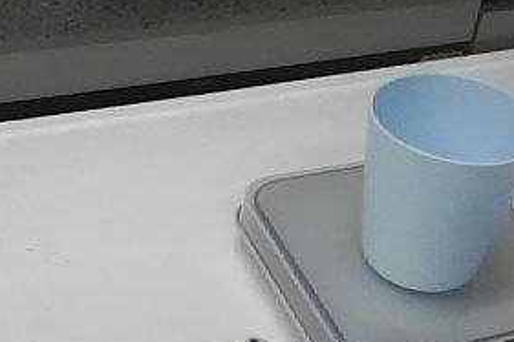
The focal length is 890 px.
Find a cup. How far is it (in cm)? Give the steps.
Location: (476, 125)
Edges: (384, 274), (475, 81)
Apparent span = sqrt((475 - 384)^2 + (274 - 81)^2) = 213 px
Real span: about 10.0 cm
Distance from the camera = focal length * real span / apparent span = 890 * 10.0 / 213 = 41.8 cm
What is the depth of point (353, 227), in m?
0.461
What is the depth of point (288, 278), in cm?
43.6
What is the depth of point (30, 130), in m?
0.581
